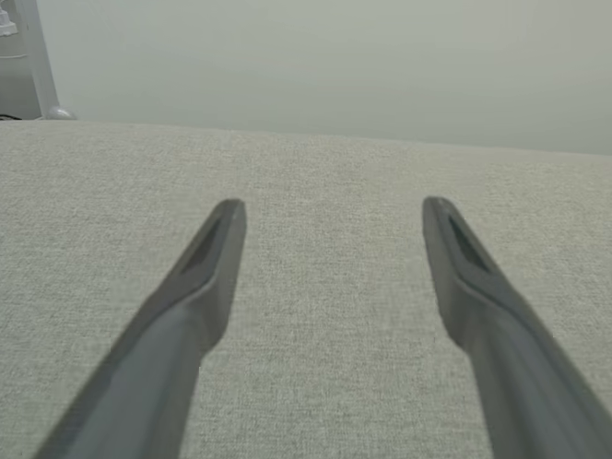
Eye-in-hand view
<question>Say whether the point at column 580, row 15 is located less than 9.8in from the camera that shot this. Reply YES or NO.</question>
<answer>NO.</answer>
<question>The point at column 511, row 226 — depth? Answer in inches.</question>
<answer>12.3</answer>
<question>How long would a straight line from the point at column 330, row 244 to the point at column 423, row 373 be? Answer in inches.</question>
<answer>3.7</answer>
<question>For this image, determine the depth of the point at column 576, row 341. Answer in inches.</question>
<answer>9.5</answer>
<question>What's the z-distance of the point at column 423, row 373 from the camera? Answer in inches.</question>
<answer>8.7</answer>
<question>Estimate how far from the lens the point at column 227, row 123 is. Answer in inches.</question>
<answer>26.0</answer>
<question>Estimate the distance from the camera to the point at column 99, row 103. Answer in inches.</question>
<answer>25.4</answer>
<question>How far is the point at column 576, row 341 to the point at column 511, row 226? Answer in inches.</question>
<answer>3.7</answer>
